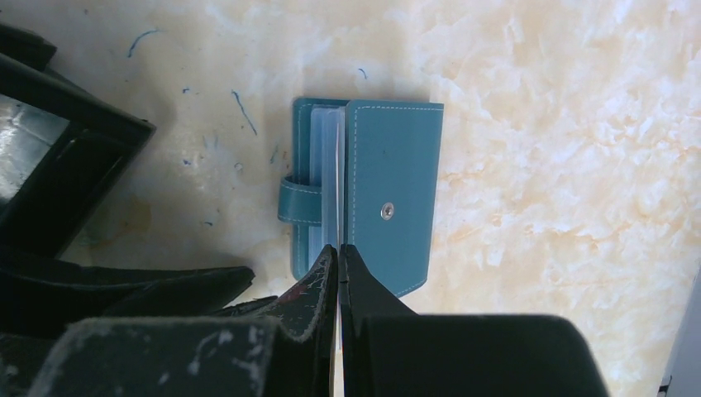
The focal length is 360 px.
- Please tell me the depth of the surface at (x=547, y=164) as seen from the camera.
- 239 millimeters or so.
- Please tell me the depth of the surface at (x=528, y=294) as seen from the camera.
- 265 millimeters or so.
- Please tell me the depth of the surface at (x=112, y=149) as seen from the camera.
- 140 millimeters or so.
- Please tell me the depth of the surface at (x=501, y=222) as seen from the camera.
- 241 millimeters or so.
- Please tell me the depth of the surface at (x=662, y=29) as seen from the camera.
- 234 millimeters or so.
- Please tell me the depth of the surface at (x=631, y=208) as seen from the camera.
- 269 millimeters or so.
